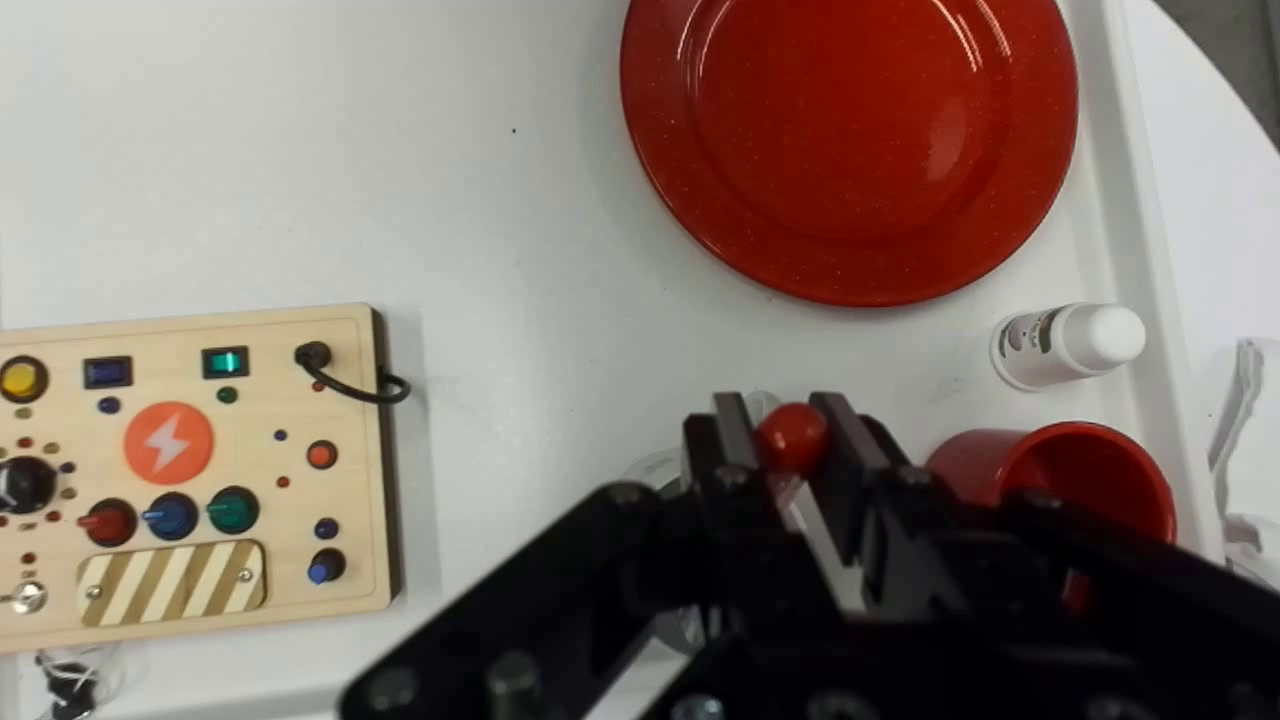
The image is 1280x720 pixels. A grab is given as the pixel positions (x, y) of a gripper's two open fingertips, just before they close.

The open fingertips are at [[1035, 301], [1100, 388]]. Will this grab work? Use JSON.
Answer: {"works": true}

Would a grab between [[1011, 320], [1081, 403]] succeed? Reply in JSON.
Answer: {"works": false, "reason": "slips"}

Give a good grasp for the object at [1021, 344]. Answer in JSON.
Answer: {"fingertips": [[1058, 287], [1078, 396]]}

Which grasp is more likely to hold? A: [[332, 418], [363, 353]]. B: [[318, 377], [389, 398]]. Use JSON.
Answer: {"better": "A", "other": "too_narrow"}

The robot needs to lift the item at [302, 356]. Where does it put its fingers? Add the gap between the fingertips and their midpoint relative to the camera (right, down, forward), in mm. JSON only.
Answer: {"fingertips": [[340, 417], [365, 360]], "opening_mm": 29, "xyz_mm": [-135, 13, 343]}

